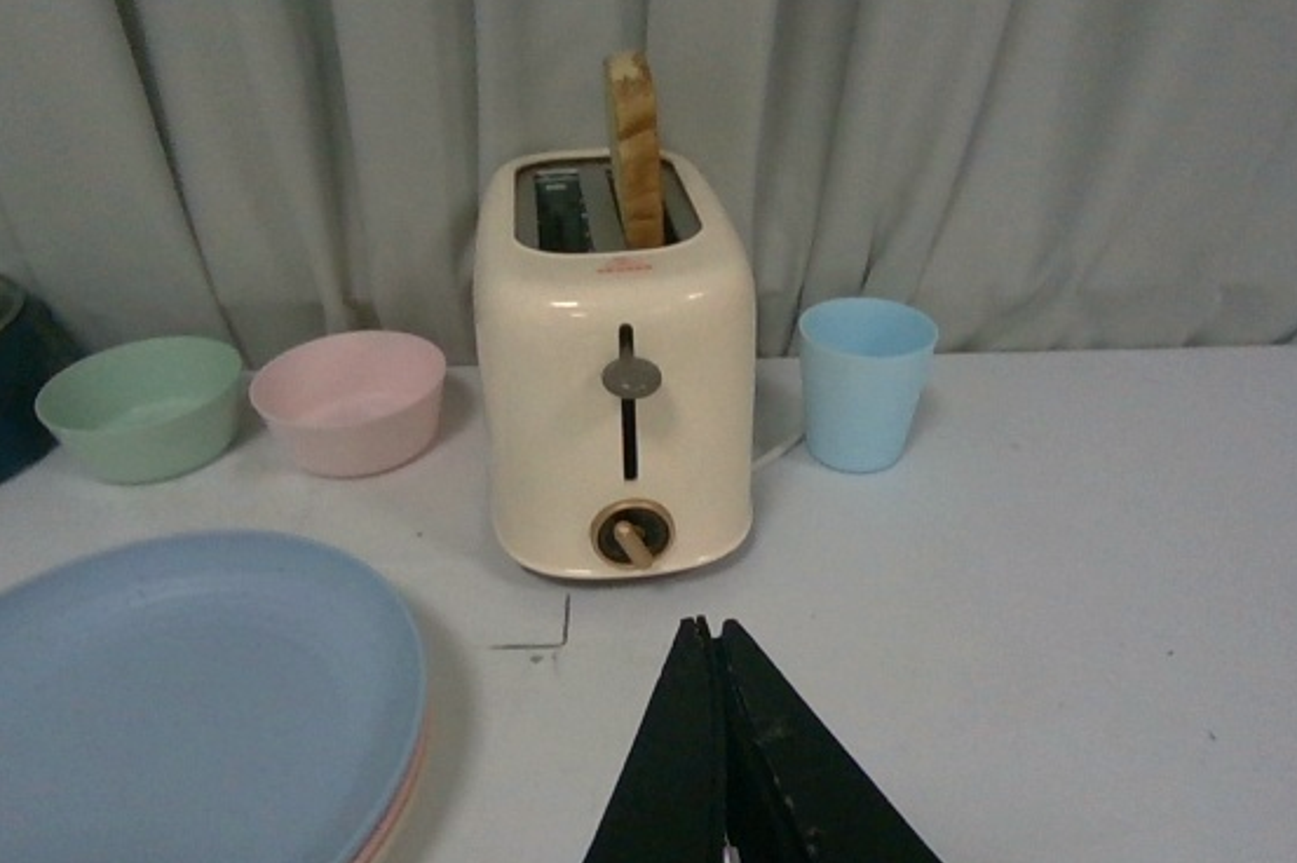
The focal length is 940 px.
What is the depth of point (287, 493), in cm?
55.9
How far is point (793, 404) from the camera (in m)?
0.615
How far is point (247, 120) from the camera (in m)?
0.564
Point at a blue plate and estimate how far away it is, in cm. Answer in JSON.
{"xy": [118, 775], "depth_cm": 37.5}
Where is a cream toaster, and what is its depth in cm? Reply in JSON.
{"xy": [613, 348], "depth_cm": 40.0}
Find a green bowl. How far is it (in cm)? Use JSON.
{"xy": [181, 383], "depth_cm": 62.9}
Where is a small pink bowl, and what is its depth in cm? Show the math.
Location: (348, 399)
Endpoints: (254, 404), (439, 404)
Apparent span = 439 - 254 = 185 px
Physical span ≈ 11.3 cm
Depth = focal length · physical span / apparent span = 940 · 11.3 / 185 = 57.4 cm
